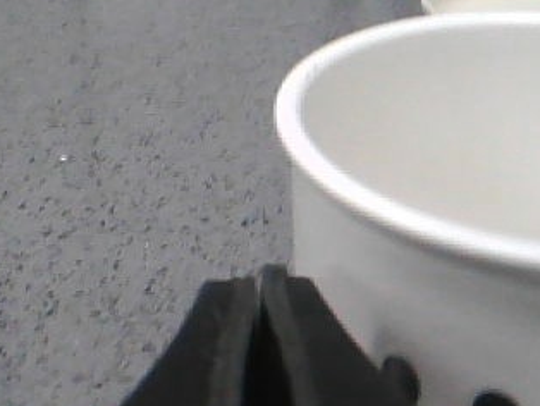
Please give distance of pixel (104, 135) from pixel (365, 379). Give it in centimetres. 26.0cm
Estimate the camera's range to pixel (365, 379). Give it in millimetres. 91mm
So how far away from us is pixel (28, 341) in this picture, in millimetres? 229mm
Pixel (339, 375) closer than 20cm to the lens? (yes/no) yes
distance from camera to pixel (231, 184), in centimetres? 29.7cm
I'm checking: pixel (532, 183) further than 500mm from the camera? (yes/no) no
